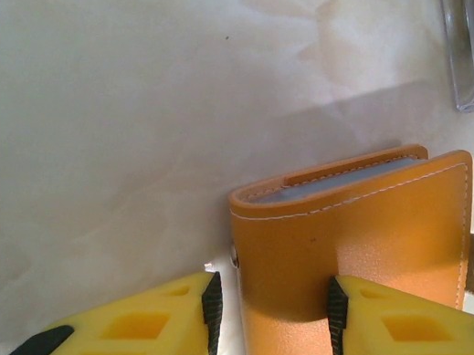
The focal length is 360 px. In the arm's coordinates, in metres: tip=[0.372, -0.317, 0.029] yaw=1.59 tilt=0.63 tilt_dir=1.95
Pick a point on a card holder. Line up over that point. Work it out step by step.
Card holder: at (389, 224)
Going straight down, the gripper lands at: (275, 291)
Error right in the picture ~ 0.028 m
Error up in the picture ~ 0.015 m
Picture right, in the arm's axes = (cos(yaw), sin(yaw)) = (cos(1.59), sin(1.59)) = (-0.019, 1.000)
Picture up, in the arm's axes = (-sin(yaw), cos(yaw)) = (-1.000, -0.019)
Move = error right * picture right + error up * picture up = 0.028 * (-0.019, 1.000) + 0.015 * (-1.000, -0.019) = (-0.016, 0.028) m
Goal = tip + move = (0.372, -0.317) + (-0.016, 0.028) = (0.356, -0.289) m
Distance to move = sqrt((-0.016)**2 + 0.028**2) = 0.032 m
Lined up already (within 0.02 m)? 0.032 >= 0.02, so no
